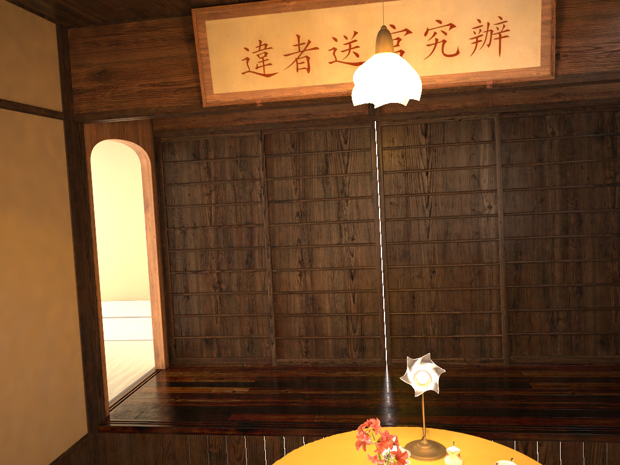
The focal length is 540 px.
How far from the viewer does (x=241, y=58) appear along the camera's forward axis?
320 cm

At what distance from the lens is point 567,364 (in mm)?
4233

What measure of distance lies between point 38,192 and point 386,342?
9.22ft

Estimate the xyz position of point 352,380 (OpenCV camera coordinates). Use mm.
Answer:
(329, 1259, 4132)

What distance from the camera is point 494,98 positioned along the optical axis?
4.16 metres

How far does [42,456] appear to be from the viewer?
9.91ft

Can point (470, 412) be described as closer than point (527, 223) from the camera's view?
Yes

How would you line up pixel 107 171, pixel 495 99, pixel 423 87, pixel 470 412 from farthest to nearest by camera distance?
pixel 107 171, pixel 495 99, pixel 470 412, pixel 423 87

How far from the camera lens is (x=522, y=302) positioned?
14.0 feet

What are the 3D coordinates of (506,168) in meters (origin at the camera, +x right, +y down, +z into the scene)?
(1.55, -0.39, 4.24)

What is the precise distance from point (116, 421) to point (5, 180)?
178cm

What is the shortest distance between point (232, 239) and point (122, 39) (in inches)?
73.9

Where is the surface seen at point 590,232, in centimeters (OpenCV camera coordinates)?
(218, 12, 417)

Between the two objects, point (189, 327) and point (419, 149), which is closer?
point (419, 149)

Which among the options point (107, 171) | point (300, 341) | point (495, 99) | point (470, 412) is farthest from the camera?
point (107, 171)

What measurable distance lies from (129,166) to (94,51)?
452 cm

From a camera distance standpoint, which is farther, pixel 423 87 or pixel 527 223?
pixel 527 223

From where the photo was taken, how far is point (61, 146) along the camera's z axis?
332cm

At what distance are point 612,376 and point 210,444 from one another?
291cm

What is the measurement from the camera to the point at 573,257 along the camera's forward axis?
4200mm

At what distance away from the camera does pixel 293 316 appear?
4.53m

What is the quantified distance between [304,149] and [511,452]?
2751mm

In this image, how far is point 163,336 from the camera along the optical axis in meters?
4.64
